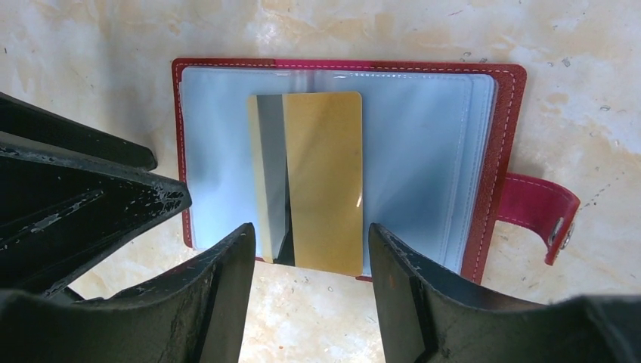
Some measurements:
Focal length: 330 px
Prompt: camera to pixel (422, 243) longer than camera to pixel (456, 85)? Write 1 for yes and 0 for no.
Response: 1

Prompt: How far from the camera would you say pixel (400, 308) is in mm?
Response: 94

Prompt: Give the depth of pixel (166, 274) relative to the camera. In mm, please.
Response: 87

Prompt: Looking at this photo, what's the depth of pixel (342, 57) in mm?
Response: 142

